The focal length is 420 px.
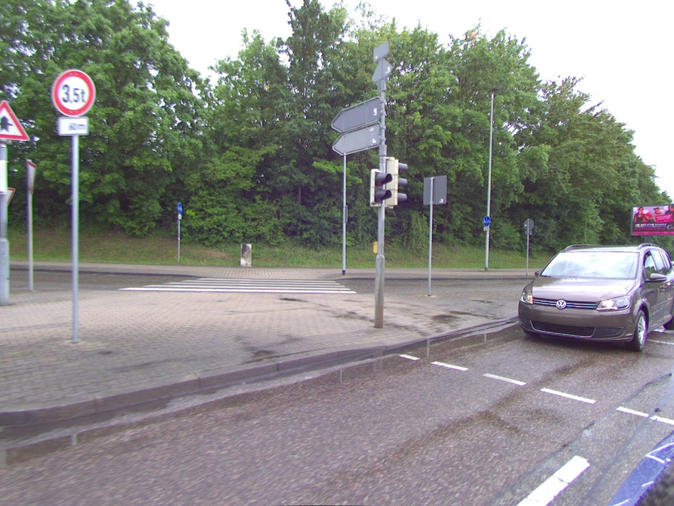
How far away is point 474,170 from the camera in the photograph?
88.0ft

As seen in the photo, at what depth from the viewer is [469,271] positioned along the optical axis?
74.1ft

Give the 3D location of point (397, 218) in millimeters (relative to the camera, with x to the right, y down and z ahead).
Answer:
(4137, -2270, 28686)

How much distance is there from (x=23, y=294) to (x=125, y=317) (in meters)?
3.99

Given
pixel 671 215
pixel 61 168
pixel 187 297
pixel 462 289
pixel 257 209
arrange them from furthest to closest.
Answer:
1. pixel 671 215
2. pixel 257 209
3. pixel 61 168
4. pixel 462 289
5. pixel 187 297

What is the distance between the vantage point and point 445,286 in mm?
15288

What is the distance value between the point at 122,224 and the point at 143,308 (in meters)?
17.4

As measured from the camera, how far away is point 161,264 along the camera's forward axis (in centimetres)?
2026

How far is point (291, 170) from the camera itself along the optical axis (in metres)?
25.2

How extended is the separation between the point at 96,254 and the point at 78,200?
3.21 m

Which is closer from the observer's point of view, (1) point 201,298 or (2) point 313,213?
(1) point 201,298

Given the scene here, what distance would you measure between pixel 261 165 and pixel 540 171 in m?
20.6

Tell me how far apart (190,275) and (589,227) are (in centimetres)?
3359

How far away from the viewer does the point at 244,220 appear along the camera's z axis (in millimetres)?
25003

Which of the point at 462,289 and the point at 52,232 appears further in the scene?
the point at 52,232

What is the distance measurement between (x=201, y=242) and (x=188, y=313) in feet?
56.6

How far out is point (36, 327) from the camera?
20.7 feet

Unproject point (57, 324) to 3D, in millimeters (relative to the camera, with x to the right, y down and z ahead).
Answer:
(-4474, 1107, 6556)

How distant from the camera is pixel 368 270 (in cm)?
2119

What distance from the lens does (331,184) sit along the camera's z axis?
980 inches

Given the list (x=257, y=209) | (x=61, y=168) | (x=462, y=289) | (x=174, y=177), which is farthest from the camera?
(x=257, y=209)

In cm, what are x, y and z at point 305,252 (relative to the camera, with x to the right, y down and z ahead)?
(-191, -4, 2521)
